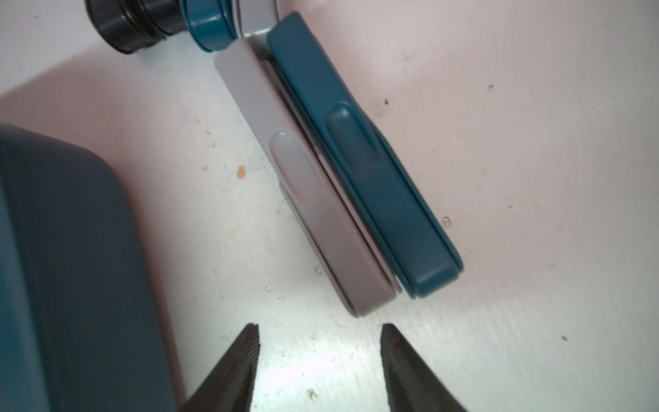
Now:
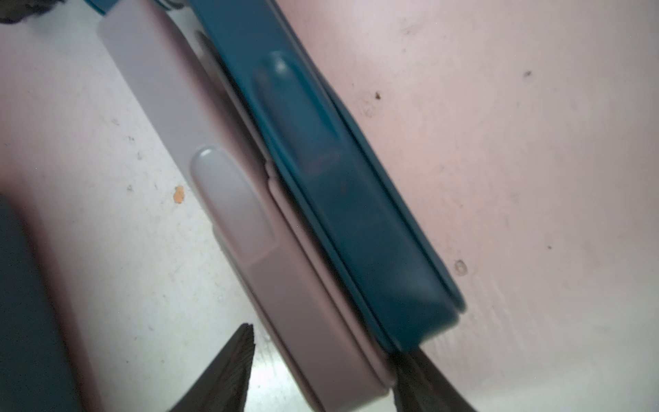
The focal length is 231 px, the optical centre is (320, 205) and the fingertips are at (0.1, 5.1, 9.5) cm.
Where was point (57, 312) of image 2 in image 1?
[145, 261]
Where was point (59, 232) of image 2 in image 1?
[150, 200]
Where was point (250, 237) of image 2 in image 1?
[306, 187]
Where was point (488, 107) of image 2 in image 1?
[464, 109]
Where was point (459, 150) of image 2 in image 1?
[444, 138]
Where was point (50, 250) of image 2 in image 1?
[142, 214]
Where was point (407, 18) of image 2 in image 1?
[407, 49]
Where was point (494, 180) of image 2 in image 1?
[469, 159]
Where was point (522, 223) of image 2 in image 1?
[490, 190]
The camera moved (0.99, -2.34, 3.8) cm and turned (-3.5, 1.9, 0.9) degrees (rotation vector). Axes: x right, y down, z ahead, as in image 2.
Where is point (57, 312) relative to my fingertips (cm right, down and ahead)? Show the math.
In image 1: (145, 261)
Lens distortion: small
Corrected for the turn = (145, 261) rotated by (3.5, -1.9, -0.9) degrees = (136, 250)
Parallax in x = 136 - 57 = 79 px
Pixels from centre = 136 - 320 = -184 px
Depth = (focal length * move right - pixels from centre * move ahead) / parallax = (231 * 0.99 - (-184) * 3.8) / 79 = (228.69 - (-699.2)) / 79 = 927.89 / 79 = 11.7 cm
Right of the camera: about -13.3 cm
Down from the camera: about 5.1 cm
Offset = (right, down, depth) - fingertips = (-13.3, 5.1, 11.7) - (0.1, 5.1, 9.5) = (-13.4, 0.0, 2.2) cm
Between the fingers? no
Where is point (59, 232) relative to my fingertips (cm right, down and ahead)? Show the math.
In image 1: (150, 200)
Lens distortion: small
Corrected for the turn = (150, 200) rotated by (3.5, -1.9, -0.9) degrees = (137, 188)
Parallax in x = 137 - 59 = 78 px
Pixels from centre = 137 - 320 = -183 px
Depth = (focal length * move right - pixels from centre * move ahead) / parallax = (231 * 0.99 - (-183) * 3.8) / 78 = (228.69 - (-695.4)) / 78 = 924.09 / 78 = 11.8 cm
Right of the camera = (x - centre x) * depth / focal length = (59 - 320) * 11.8 / 231 = -13.3 cm
Down from the camera = (y - centre y) * depth / focal length = (232 - 205) * 11.8 / 231 = 1.4 cm
Offset = (right, down, depth) - fingertips = (-13.3, 1.4, 11.8) - (0.1, 5.1, 9.5) = (-13.4, -3.7, 2.3) cm
Between the fingers? no
